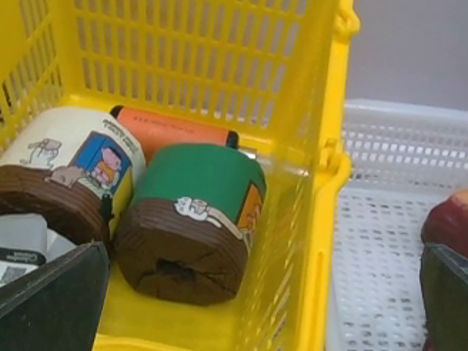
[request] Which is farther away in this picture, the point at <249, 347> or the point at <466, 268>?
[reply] the point at <249, 347>
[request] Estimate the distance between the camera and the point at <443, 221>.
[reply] 23.2 in
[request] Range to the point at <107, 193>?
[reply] 19.1 in
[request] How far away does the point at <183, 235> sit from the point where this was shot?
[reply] 17.5 in
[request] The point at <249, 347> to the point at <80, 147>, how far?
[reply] 8.8 in
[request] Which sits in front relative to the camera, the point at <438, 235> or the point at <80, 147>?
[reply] the point at <80, 147>
